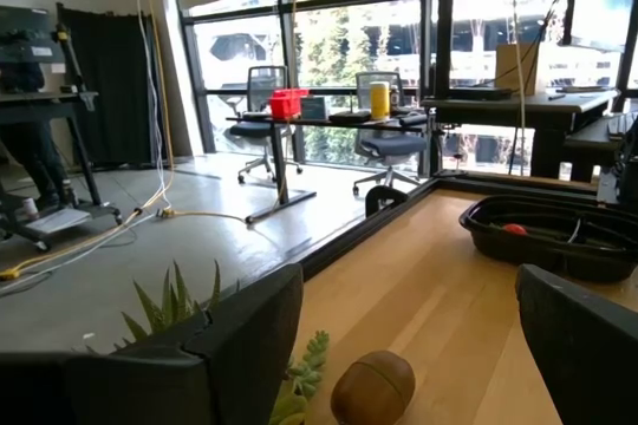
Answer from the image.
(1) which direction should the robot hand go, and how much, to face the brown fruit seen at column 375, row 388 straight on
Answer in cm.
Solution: left 1.2, down 14.3
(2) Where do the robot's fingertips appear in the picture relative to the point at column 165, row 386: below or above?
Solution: above
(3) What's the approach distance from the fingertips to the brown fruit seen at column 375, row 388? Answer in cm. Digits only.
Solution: 10.6
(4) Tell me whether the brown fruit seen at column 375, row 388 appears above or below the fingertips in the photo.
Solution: below
